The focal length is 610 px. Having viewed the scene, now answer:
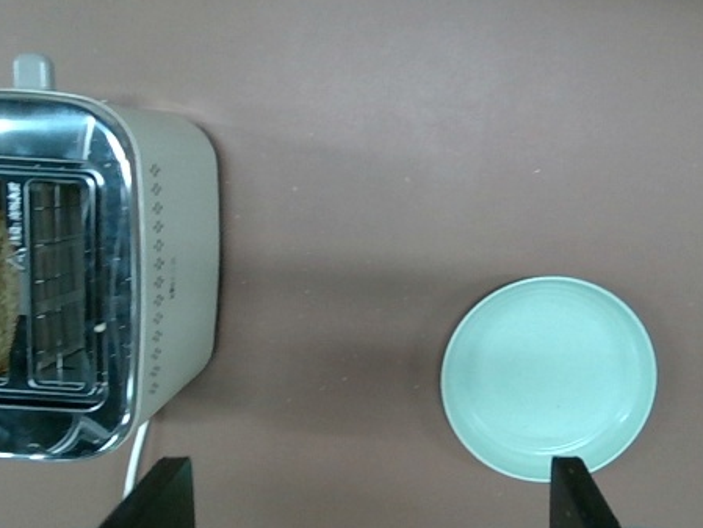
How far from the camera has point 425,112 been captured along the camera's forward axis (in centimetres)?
55.1

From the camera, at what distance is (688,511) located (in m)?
0.58

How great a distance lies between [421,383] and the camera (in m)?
0.59

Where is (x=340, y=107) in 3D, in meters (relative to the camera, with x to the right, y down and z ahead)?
(-0.009, -0.145, 0.559)

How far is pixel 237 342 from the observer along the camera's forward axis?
0.60 m

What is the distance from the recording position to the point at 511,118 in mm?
543

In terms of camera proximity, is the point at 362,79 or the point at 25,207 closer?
the point at 25,207

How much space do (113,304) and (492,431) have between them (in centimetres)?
36.0

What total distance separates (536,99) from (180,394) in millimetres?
443

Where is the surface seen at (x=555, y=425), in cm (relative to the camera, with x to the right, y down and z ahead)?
(19.7, 15.6, 57.5)

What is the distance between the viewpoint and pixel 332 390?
1.972ft

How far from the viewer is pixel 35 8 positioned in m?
0.58

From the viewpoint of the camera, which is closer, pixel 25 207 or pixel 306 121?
pixel 25 207

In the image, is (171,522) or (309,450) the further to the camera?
(309,450)

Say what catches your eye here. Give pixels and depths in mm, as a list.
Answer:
- pale green plate (548, 375): 568 mm
- silver toaster (165, 273): 457 mm

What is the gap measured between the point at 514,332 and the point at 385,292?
0.13m

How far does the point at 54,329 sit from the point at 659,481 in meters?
0.55

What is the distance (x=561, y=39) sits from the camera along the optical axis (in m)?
0.53
